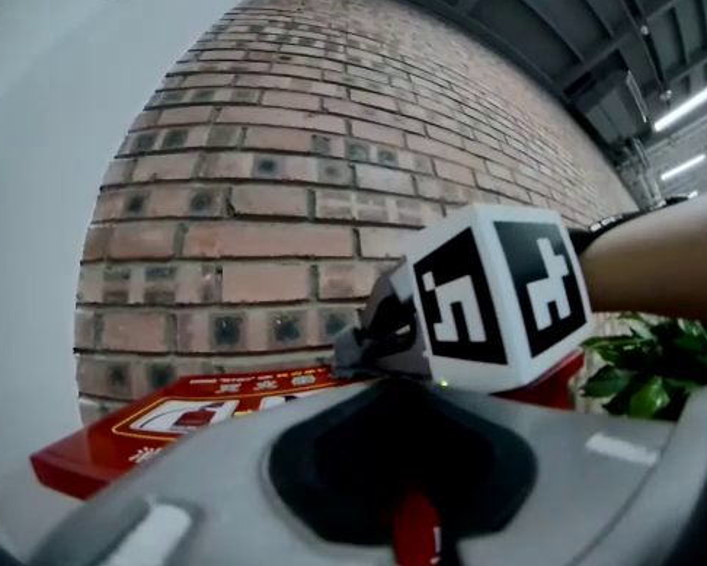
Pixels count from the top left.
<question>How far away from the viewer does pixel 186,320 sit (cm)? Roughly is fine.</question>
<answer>24cm or so.</answer>
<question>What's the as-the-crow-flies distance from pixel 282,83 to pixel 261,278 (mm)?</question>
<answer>Roughly 406mm in a straight line.</answer>
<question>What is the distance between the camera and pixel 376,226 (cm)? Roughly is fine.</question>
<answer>Pixel 376,226 sits about 34cm away.</answer>
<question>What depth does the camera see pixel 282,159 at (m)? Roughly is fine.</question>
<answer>The depth is 0.31m.</answer>
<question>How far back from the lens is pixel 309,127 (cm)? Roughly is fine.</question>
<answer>Pixel 309,127 sits about 34cm away.</answer>
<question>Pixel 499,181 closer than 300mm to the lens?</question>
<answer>no</answer>
